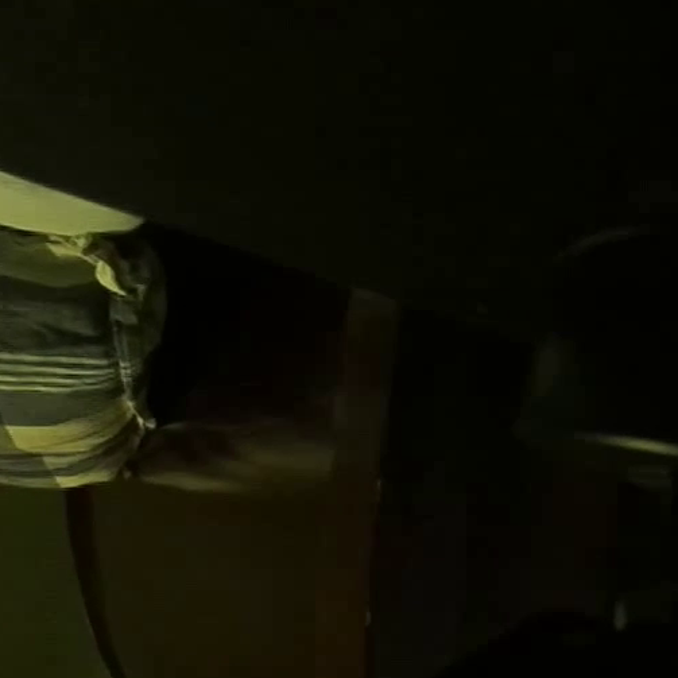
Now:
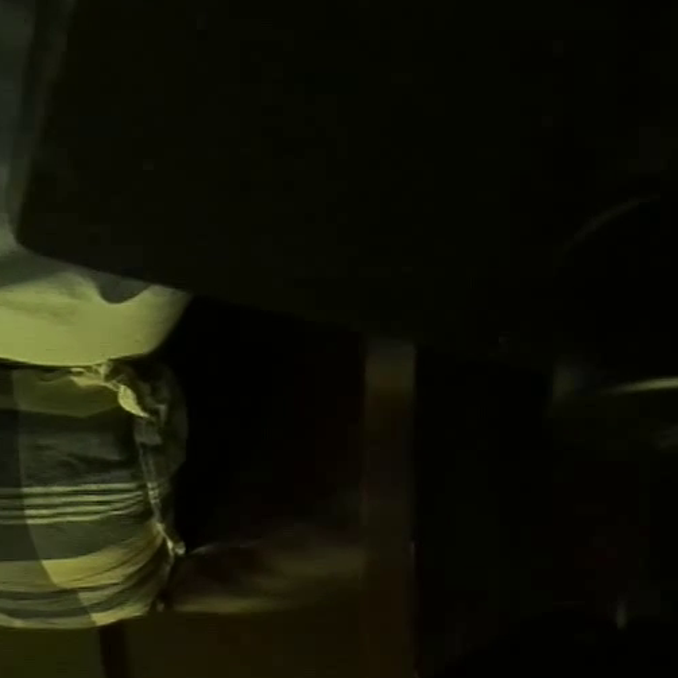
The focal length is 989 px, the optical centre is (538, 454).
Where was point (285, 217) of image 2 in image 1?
[258, 180]
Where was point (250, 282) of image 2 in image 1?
[222, 223]
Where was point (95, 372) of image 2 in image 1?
[73, 243]
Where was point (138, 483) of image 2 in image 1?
[110, 360]
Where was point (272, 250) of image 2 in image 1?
[245, 203]
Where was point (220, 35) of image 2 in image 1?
[181, 22]
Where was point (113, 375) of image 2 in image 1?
[92, 248]
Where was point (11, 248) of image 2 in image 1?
out of view
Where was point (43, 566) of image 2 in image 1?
[8, 431]
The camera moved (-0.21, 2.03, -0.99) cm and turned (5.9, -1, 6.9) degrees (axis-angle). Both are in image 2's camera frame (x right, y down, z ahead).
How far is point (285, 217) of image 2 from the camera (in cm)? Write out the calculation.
Match in image 1: (258, 180)
Lens distortion: small
Without the rotation = (258, 180) rotated by (-5.9, 1, -6.9) degrees = (258, 321)
Disparity in y = 321 - 217 = 104 px
Pixels from centre = 321 - 454 = -133 px
Depth = (focal length × move down - pixels from centre × move ahead) / disparity = (989 × 2.03 - (-133) × (-0.99)) / 104 = (2007.67 - 131.67) / 104 = 1876 / 104 = 18.0 cm
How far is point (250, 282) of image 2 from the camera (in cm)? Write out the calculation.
Match in image 1: (222, 223)
Lens distortion: small
Without the rotation = (222, 223) rotated by (-5.9, 1, -6.9) degrees = (227, 366)
Disparity in y = 366 - 282 = 84 px
Pixels from centre = 366 - 454 = -88 px
Depth = (focal length × move down - pixels from centre × move ahead) / disparity = (989 × 2.03 - (-88) × (-0.99)) / 84 = (2007.67 - 87.12) / 84 = 1920.55 / 84 = 22.9 cm
